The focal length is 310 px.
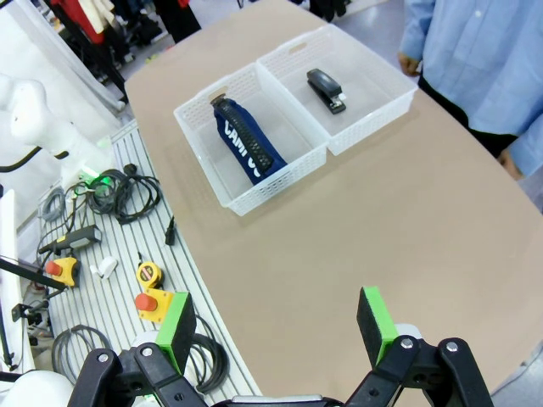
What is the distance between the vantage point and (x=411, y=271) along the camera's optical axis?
457mm

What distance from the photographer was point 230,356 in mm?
604

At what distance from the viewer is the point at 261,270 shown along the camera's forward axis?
52.2cm

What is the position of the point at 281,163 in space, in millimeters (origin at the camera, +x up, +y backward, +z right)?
(84, -558, 17)

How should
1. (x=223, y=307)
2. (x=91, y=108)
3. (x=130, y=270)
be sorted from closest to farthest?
(x=223, y=307) < (x=130, y=270) < (x=91, y=108)

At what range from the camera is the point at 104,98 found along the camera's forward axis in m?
2.110

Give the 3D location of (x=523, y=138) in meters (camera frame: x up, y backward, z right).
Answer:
(0.144, -0.468, 0.516)

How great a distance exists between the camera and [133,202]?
0.837 m

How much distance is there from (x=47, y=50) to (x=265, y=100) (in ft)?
5.310

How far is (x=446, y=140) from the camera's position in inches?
20.85

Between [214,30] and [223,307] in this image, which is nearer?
[223,307]

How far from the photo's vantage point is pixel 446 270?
442 mm

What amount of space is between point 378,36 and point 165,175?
207.1cm

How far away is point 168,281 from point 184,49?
0.702 meters

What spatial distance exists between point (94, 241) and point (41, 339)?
1.300 feet

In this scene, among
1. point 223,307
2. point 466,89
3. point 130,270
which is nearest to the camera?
point 223,307

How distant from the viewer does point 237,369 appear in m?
0.587

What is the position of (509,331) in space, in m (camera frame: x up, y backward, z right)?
(-0.200, -0.369, 0.390)

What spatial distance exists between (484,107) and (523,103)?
0.098 metres

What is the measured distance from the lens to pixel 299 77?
0.683 meters

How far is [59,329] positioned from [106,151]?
60.2 centimetres

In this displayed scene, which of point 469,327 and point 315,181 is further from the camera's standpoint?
point 315,181

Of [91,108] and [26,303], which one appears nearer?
[26,303]
